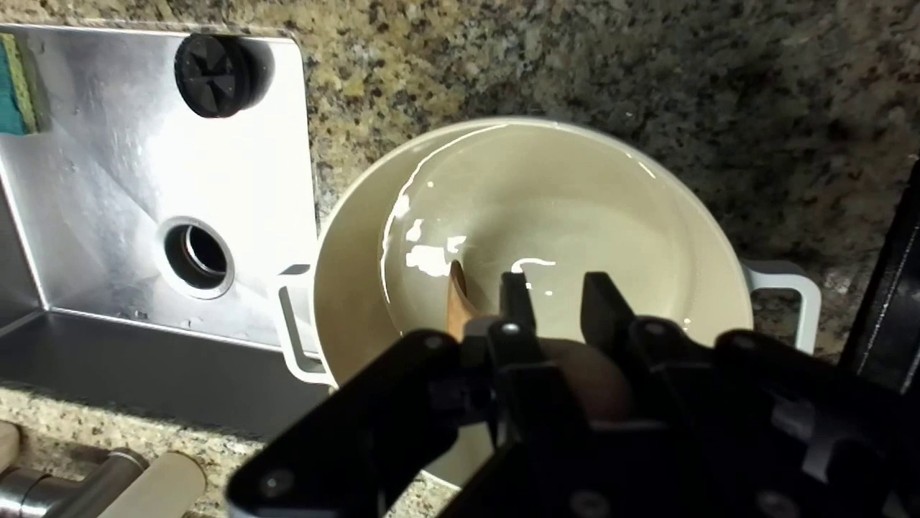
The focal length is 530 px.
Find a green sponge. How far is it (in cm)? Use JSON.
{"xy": [17, 112], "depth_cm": 61.7}
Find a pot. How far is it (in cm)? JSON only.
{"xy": [532, 196], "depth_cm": 36.2}
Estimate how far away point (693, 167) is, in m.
0.339
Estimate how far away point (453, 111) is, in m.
0.360
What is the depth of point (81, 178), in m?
0.661
